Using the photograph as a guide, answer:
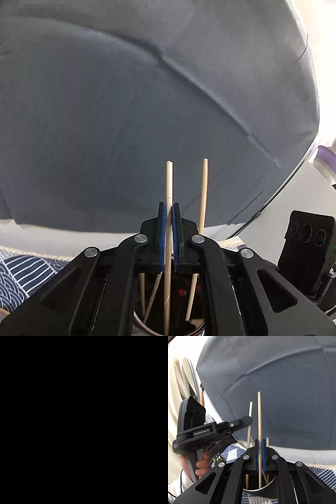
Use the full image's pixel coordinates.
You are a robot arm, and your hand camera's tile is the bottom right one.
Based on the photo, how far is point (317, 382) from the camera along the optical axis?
10.7 centimetres

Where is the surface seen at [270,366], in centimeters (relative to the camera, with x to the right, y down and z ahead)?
(4.0, -12.6, 14.9)

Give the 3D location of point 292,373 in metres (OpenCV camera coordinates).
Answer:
(0.083, -0.100, 0.132)

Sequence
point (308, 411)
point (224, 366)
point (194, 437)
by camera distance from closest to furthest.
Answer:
point (194, 437), point (308, 411), point (224, 366)

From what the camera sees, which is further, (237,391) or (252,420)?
(237,391)

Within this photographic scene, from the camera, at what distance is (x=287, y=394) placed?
17.0 cm

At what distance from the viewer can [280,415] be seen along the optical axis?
0.727 feet

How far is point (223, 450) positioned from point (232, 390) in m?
0.437

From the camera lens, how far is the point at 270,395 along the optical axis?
0.202 m

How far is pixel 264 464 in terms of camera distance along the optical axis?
0.069 m

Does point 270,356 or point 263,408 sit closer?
point 270,356

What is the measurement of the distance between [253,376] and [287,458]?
322mm

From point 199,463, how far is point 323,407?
0.287 m

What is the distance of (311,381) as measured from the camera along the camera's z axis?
114 mm

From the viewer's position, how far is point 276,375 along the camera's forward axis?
0.157 m

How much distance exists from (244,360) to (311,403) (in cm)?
20.5

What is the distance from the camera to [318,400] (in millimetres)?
126
